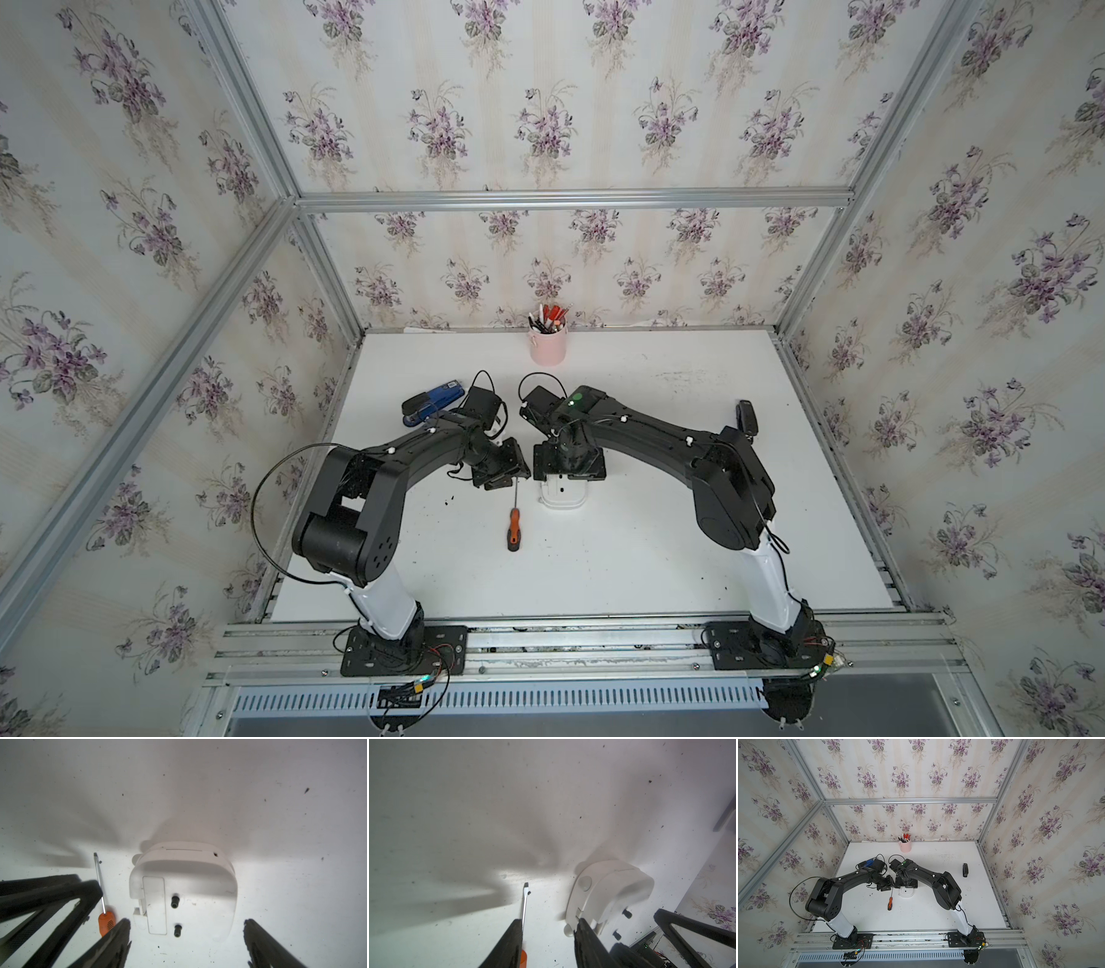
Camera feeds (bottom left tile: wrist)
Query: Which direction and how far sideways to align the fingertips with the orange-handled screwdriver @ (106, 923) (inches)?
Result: 3.8 inches to the left
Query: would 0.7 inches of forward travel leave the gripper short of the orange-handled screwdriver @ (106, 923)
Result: yes
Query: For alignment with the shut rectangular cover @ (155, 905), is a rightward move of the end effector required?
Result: no
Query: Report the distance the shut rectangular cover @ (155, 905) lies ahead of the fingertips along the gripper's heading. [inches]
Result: 0.7 inches
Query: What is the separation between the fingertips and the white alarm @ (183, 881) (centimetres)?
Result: 3.0 centimetres
